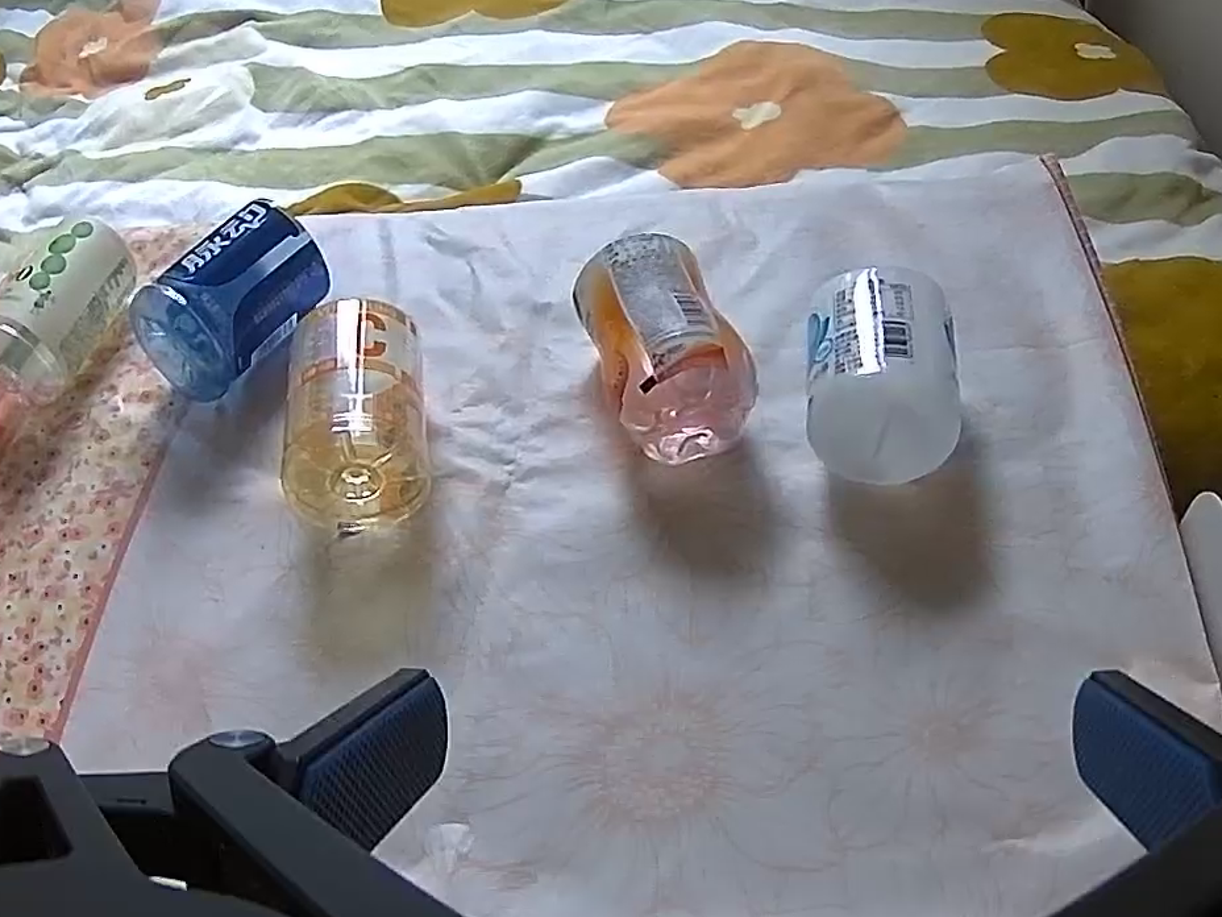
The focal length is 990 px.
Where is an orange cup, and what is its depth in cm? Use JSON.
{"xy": [666, 355], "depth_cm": 36.3}
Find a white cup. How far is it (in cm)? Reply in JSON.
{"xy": [881, 390], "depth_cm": 36.0}
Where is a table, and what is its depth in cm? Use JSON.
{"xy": [739, 666], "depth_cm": 34.1}
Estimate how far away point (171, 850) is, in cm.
7.6
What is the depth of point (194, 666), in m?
0.328
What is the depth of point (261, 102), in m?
0.936
